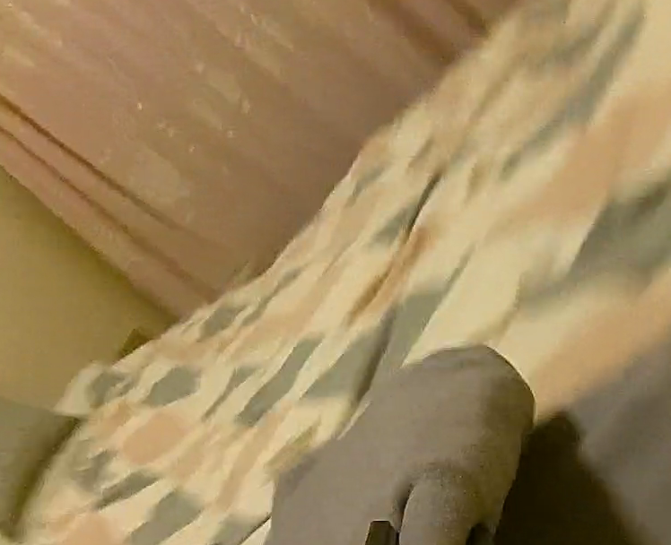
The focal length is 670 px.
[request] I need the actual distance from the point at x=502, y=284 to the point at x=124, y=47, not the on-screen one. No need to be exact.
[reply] 194 centimeters
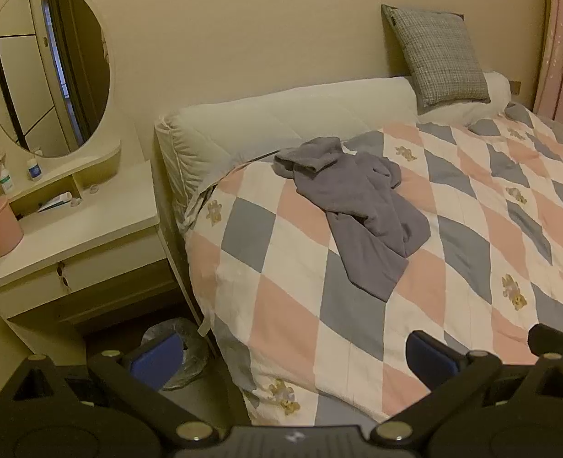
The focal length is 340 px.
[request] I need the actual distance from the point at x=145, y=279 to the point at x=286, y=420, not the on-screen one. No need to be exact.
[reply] 90 centimeters
